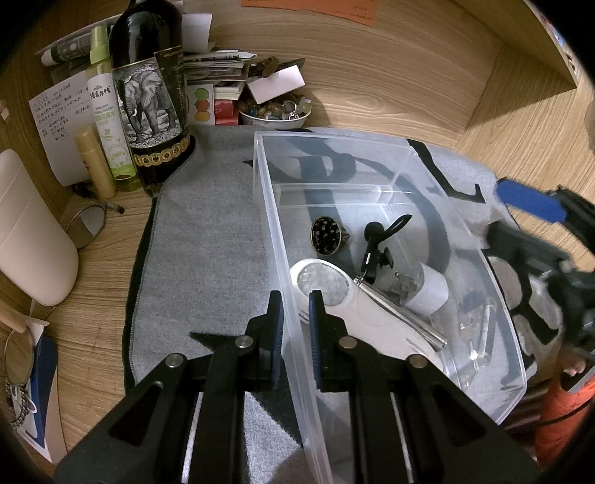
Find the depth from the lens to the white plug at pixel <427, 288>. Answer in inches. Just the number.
6.1
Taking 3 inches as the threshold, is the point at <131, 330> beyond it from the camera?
Yes
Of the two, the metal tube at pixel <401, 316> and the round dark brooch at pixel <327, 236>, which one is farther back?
round dark brooch
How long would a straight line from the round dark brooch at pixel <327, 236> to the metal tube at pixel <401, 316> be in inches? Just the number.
3.6
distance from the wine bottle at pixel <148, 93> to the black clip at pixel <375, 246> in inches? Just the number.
9.4
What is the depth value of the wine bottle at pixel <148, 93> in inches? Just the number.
5.1
